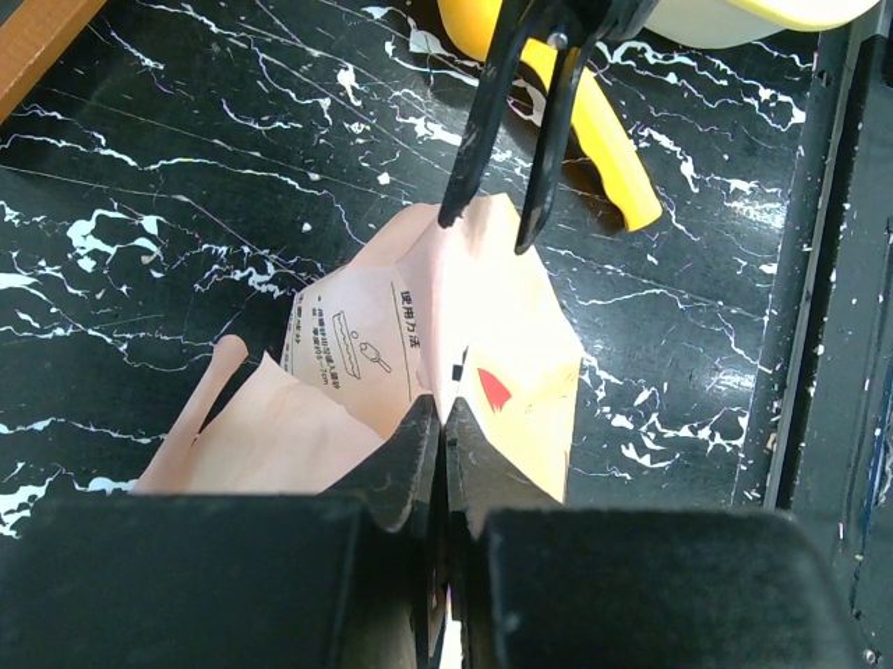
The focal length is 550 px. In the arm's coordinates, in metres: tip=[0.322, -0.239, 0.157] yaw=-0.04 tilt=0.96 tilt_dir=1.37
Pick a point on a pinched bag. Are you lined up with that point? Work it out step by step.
Pinched bag: at (419, 335)
Spot straight below the gripper: (382, 394)
Offset right in the picture ≈ -0.005 m, ignoring height (the point only appears right of the landing spot because of the viewpoint)
Offset up in the picture ≈ 0.022 m
Picture right, in the arm's axes = (cos(yaw), sin(yaw)) = (cos(-0.04), sin(-0.04)) = (0.999, -0.040)
Picture up, in the arm's axes = (-sin(yaw), cos(yaw)) = (0.040, 0.999)
Move = offset right × picture right + offset up × picture up = -0.005 × (0.999, -0.040) + 0.022 × (0.040, 0.999) = (-0.004, 0.022) m
New position = tip + move = (0.322, -0.239) + (-0.004, 0.022) = (0.318, -0.217) m
Distance to move = √((-0.004)² + 0.022²) = 0.022 m
Lined up (within 0.02 m)? 0.022 ≥ 0.02, so no
